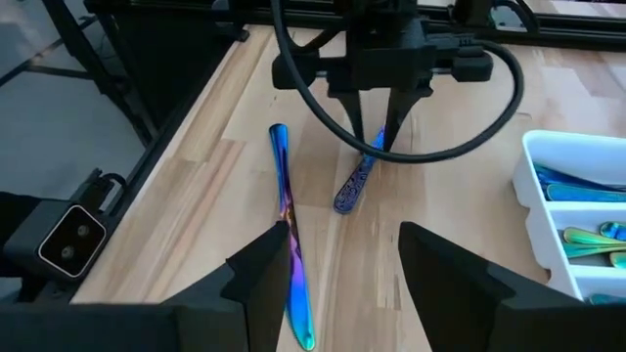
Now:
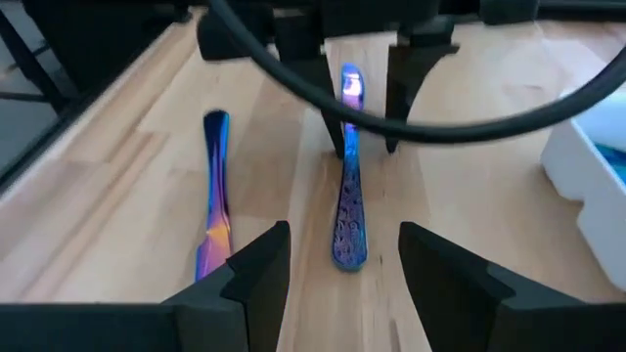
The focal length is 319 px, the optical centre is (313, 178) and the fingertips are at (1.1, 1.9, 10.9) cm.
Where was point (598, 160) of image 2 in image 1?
[534, 180]
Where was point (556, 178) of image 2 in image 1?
[518, 189]
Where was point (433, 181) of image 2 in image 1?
[432, 185]
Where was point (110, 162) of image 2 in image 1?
[208, 162]
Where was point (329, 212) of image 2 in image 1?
[359, 204]
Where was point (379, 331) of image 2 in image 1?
[387, 280]
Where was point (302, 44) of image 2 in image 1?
[341, 82]
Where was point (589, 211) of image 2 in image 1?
[532, 216]
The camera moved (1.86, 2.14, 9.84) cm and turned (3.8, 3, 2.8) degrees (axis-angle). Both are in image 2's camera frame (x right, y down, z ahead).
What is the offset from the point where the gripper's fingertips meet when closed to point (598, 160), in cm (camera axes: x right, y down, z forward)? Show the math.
Same point in image 1: (534, 180)
Lens distortion: small
Corrected for the turn = (534, 180) rotated by (-3.8, -3, -2.8) degrees = (511, 191)
Shift in x = 511 - 598 = -87 px
Pixels from centre = 511 - 313 = 198 px
Depth = (focal length * move right - pixels from centre * move ahead) / shift = (319 * 1.86 - 198 * 9.84) / (-87) = (593.34 - 1948.32) / (-87) = -1354.98 / (-87) = 15.6 cm
Right of the camera ~ 14.1 cm
Down from the camera ~ -0.9 cm
From the fingertips = (right, down, depth) - fingertips = (14.1, -0.9, 15.6) - (1.1, 1.9, 10.9) = (13.0, -2.8, 4.7) cm
Between the fingers? no
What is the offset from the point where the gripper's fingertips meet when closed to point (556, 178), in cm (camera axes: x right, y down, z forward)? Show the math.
Same point in image 1: (518, 189)
Lens distortion: small
Corrected for the turn = (518, 189) rotated by (-3.8, -3, -2.8) degrees = (497, 200)
Shift in x = 497 - 556 = -59 px
Pixels from centre = 497 - 313 = 184 px
Depth = (focal length * move right - pixels from centre * move ahead) / shift = (319 * 1.86 - 184 * 9.84) / (-59) = (593.34 - 1810.56) / (-59) = -1217.22 / (-59) = 20.6 cm
Right of the camera ~ 15.9 cm
Down from the camera ~ 0.0 cm
From the fingertips = (right, down, depth) - fingertips = (15.9, 0.0, 20.6) - (1.1, 1.9, 10.9) = (14.8, -1.9, 9.7) cm
Between the fingers? no
